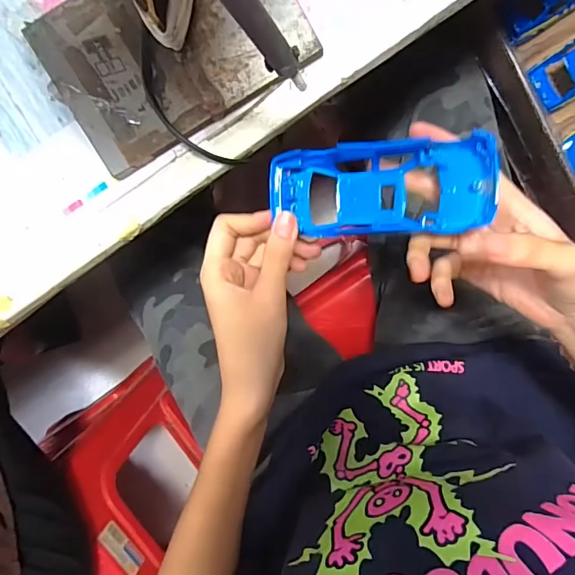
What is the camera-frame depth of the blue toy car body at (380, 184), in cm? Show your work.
Opposite edges: (269, 201), (498, 180)
Physical size across the line of sight ≈ 14.1 cm
Size in pixels = √((498 − 269)² + (201 − 180)²) = 230 px
Focal length ≈ 460 px
Depth = focal length × physical size ÷ size in pixels = 460 × 14.1 ÷ 230 = 28.2 cm
